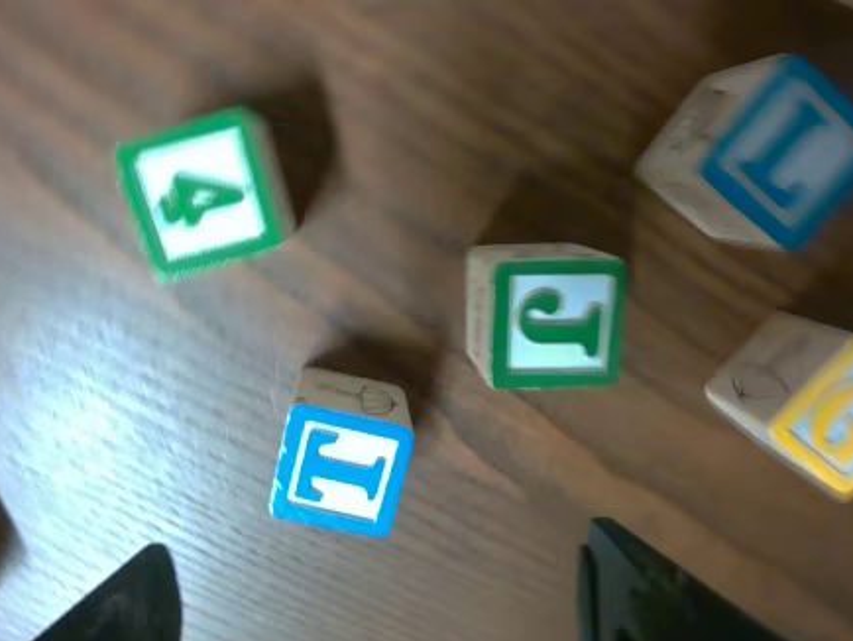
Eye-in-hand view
To crop away whatever lies beyond the green block located at (199, 175), on the side opposite the blue-edged cube located at (767, 150), which edge of the image would you trim, right or left?
left
Suppose the robot picks up the yellow-faced cube located at (810, 390), then the green block located at (199, 175). Which way does its hand move between the picks, right or left?
left
Sorting detections by x ascending, would the blue-edged cube located at (767, 150) come before or after an object sitting exactly at the image centre?
after
If this photo were cut into a left photo and a right photo, which one, right or left, would the yellow-faced cube located at (810, 390) mostly be missing from?
left
